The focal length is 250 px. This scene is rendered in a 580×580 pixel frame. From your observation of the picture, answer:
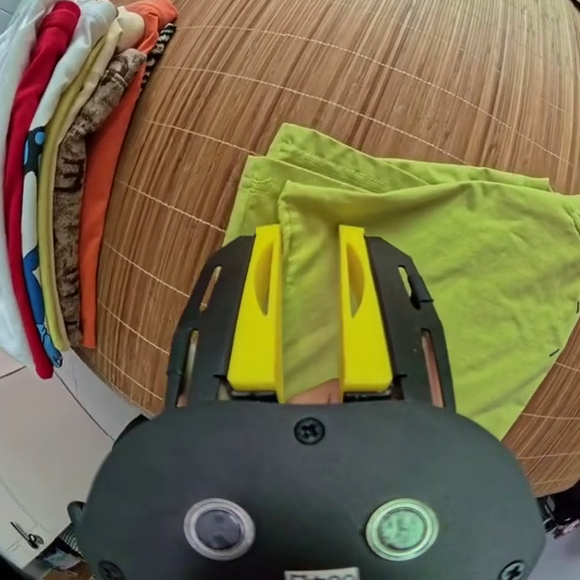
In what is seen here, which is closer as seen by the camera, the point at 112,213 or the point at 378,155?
the point at 378,155

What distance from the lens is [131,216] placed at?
199mm

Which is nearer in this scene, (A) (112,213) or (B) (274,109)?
(B) (274,109)

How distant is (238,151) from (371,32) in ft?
0.48

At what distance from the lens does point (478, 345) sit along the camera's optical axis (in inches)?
5.92

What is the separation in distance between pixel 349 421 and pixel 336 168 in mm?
140

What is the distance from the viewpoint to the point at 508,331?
142mm

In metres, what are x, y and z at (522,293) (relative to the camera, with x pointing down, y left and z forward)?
(0.011, -0.164, 0.132)

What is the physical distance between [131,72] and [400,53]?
22.8cm

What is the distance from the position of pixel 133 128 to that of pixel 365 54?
218mm

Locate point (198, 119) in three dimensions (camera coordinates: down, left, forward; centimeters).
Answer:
(-13.3, 7.8, 16.6)

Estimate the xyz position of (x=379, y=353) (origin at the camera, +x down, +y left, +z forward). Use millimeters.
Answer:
(19, -25, 69)

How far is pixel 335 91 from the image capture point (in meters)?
0.14

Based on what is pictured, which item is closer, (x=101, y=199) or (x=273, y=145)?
(x=273, y=145)

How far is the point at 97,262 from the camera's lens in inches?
8.63

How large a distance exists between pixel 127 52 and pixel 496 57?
0.33m

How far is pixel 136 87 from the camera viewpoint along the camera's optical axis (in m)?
0.16

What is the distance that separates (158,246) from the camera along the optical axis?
198 mm

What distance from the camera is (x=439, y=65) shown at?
4.67 inches

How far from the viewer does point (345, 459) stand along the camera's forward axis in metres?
0.05

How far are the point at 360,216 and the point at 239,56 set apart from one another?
0.17 metres
